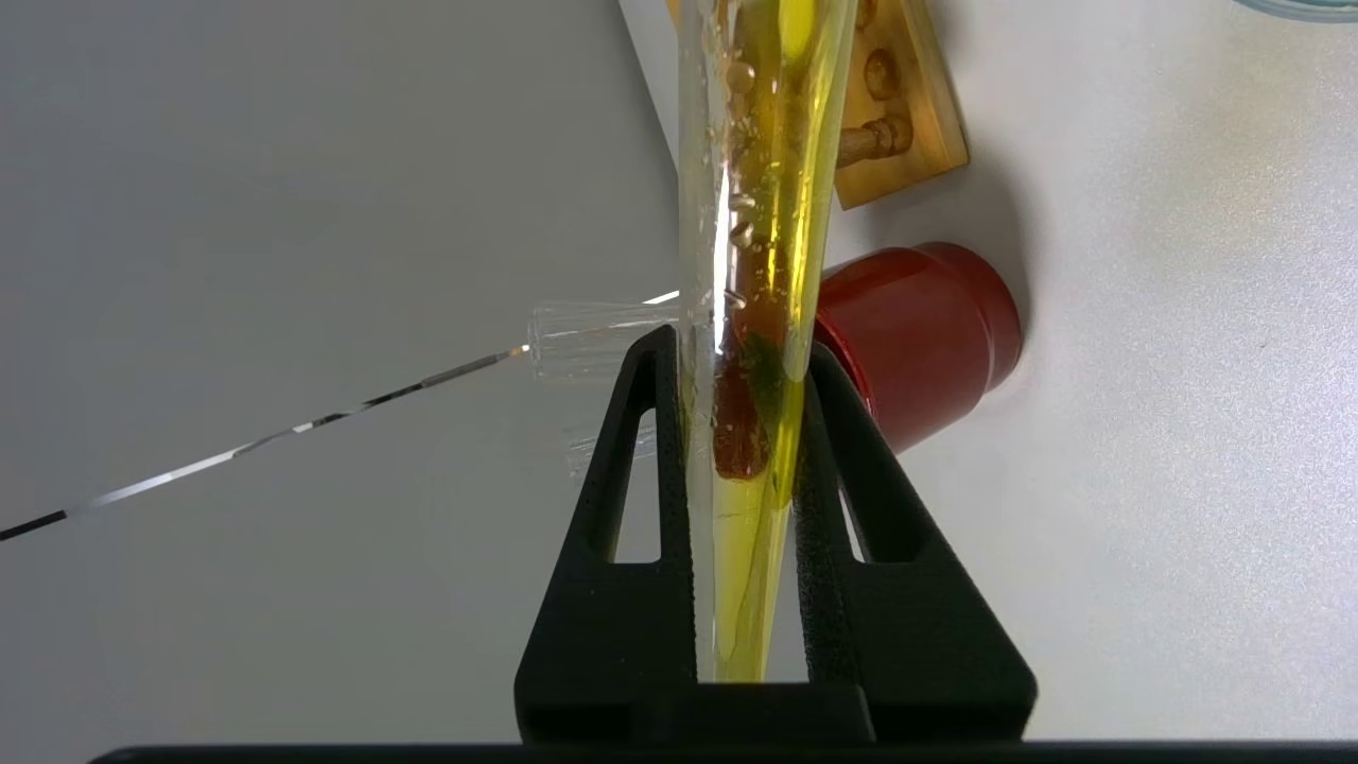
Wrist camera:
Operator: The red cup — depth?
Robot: I'd estimate 9.7 inches.
